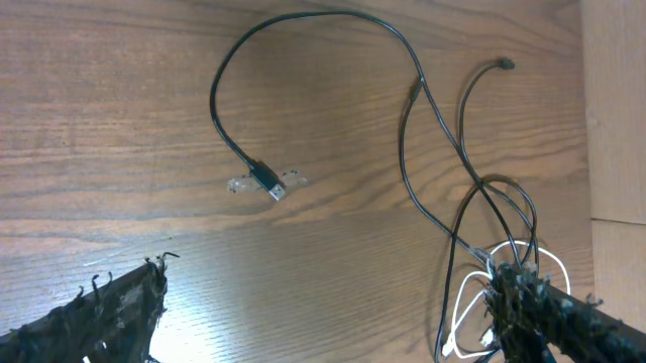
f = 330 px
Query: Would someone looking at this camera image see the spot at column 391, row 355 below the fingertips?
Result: Yes.
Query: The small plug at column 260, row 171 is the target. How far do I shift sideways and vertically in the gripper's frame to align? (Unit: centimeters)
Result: Go 6.1 centimeters to the left and 5.9 centimeters down.
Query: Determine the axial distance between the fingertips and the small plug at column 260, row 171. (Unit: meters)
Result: 0.233 meters from the fingertips.
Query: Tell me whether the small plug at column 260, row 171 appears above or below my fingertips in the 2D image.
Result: In the 2D image, the small plug at column 260, row 171 is above the fingertips.
